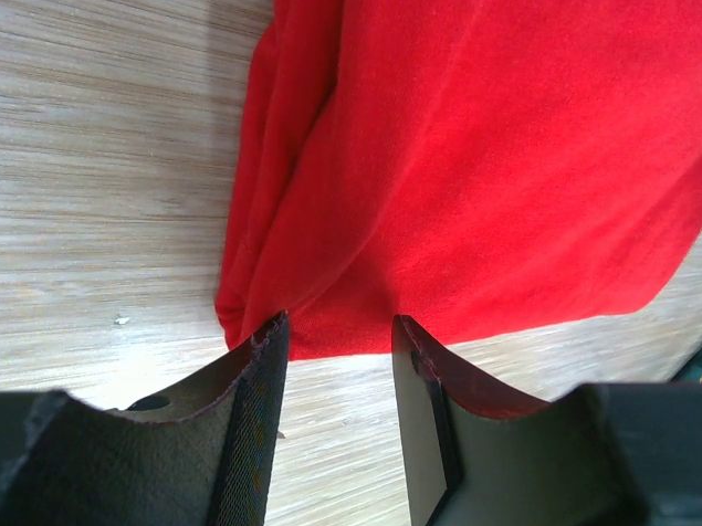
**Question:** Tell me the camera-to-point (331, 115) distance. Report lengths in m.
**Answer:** 0.112

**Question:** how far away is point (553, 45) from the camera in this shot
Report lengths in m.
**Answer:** 0.130

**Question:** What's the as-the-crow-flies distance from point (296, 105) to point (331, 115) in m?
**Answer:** 0.009

